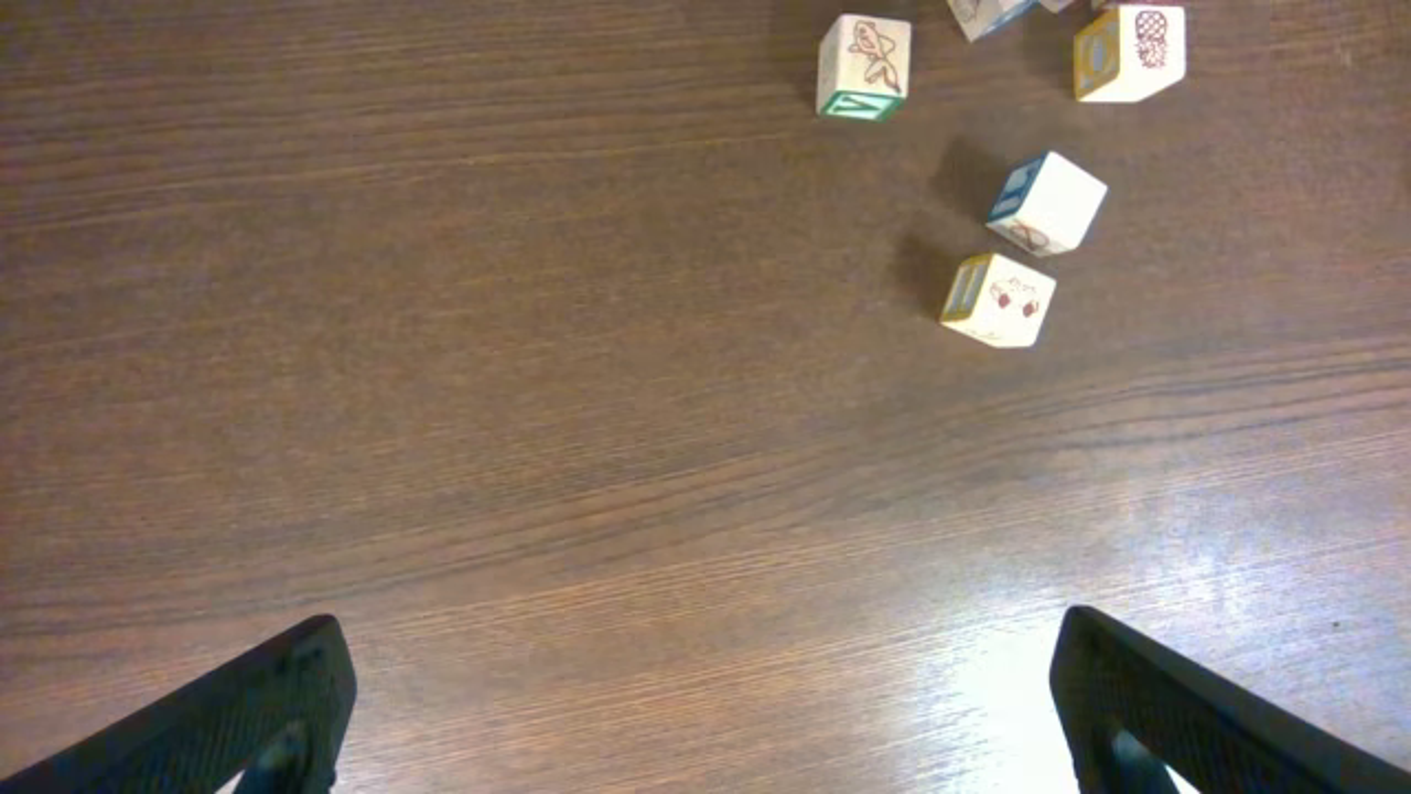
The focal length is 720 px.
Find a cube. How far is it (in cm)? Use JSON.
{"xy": [1002, 290], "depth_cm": 29.5}
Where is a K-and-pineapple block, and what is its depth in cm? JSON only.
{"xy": [865, 51], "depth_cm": 28.4}
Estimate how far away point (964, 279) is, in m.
0.314
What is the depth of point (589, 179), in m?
0.301
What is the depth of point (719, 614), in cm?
31.4
